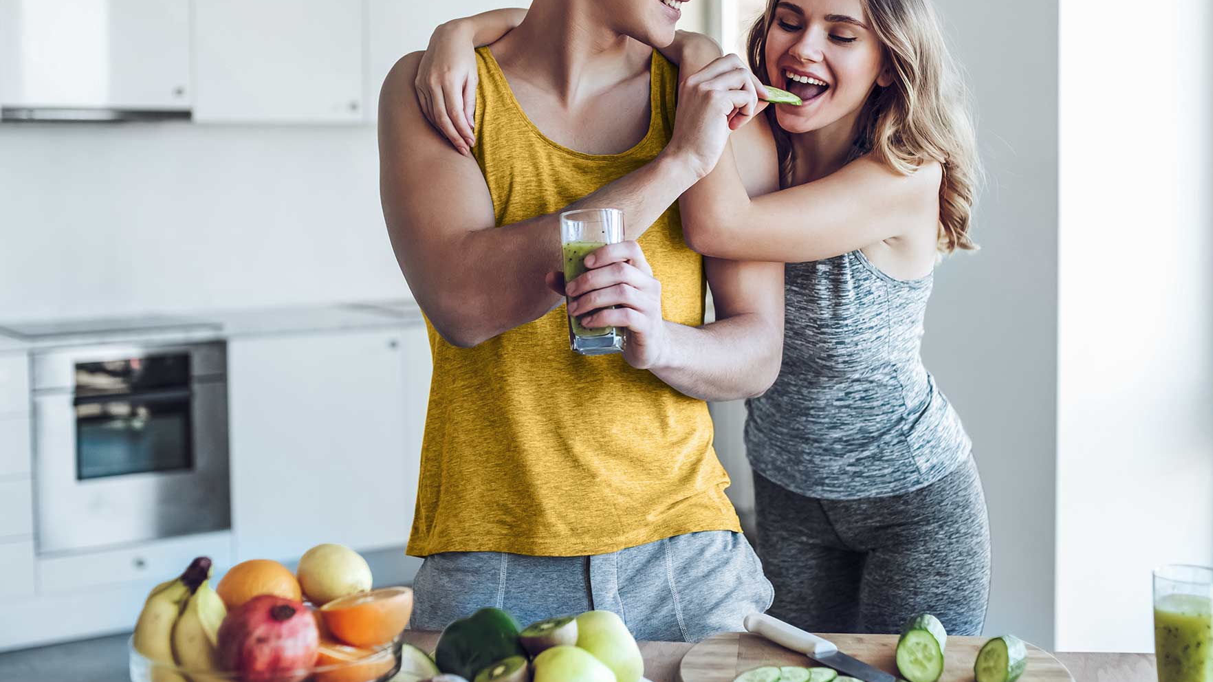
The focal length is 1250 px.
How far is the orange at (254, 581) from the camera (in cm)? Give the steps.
Endpoints: (216, 589), (298, 581)
True size ≈ 7.0 cm
Apparent size = √((298 − 216)² + (589 − 581)²) = 82 px
Depth = focal length × true size / apparent size = 1250 × 7.0 / 82 = 106.7 cm
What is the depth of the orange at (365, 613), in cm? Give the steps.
Endpoints: (322, 623), (412, 601)
True size ≈ 7.8 cm
Apparent size = √((412 − 322)² + (623 − 601)²) = 93 px
Depth = focal length × true size / apparent size = 1250 × 7.8 / 93 = 104.8 cm
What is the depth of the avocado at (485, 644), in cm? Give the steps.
Endpoints: (436, 664), (517, 624)
True size ≈ 8.2 cm
Apparent size = √((517 − 436)² + (664 − 624)²) = 90 px
Depth = focal length × true size / apparent size = 1250 × 8.2 / 90 = 113.9 cm
